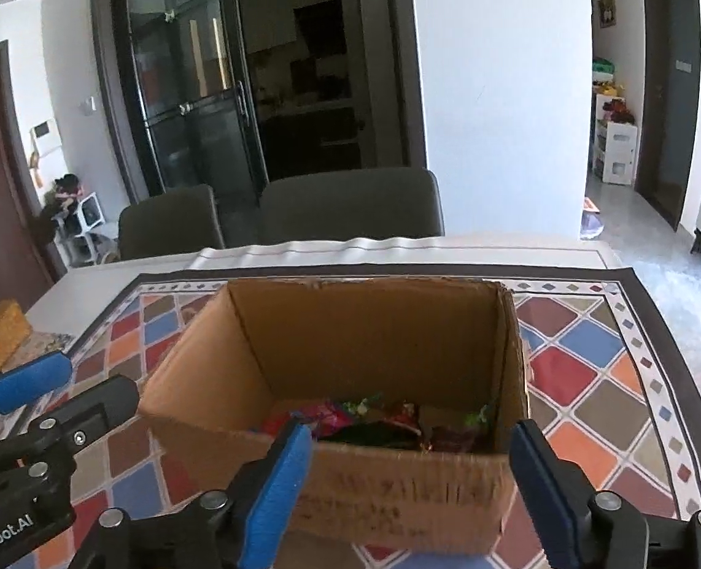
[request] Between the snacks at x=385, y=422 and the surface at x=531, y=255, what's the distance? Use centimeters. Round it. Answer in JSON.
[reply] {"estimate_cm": 40}
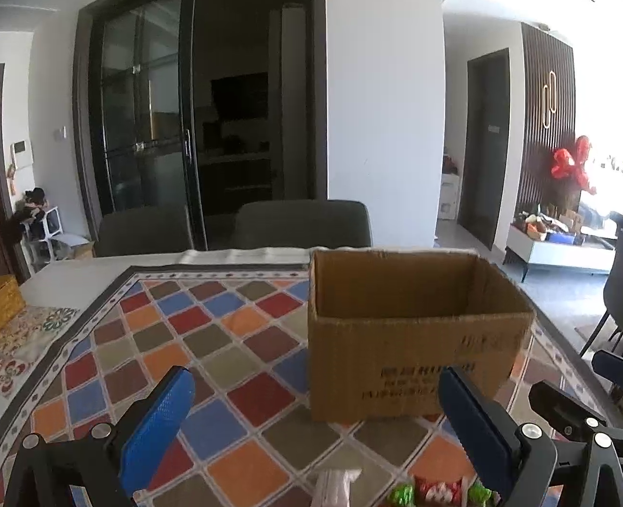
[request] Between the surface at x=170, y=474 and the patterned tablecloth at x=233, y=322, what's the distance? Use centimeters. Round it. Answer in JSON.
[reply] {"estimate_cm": 28}
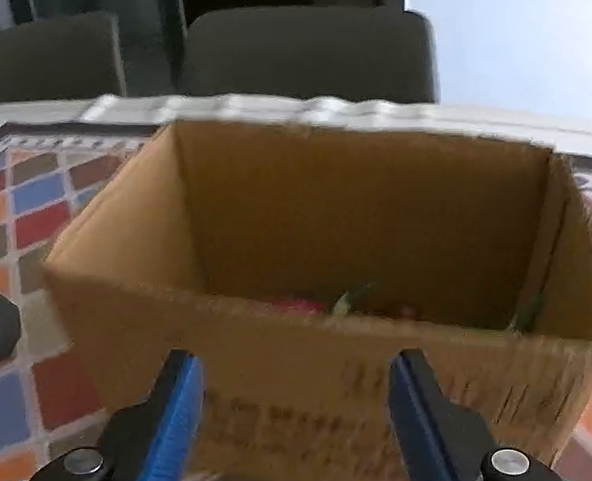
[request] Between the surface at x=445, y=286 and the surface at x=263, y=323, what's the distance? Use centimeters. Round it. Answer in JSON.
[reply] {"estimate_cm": 19}
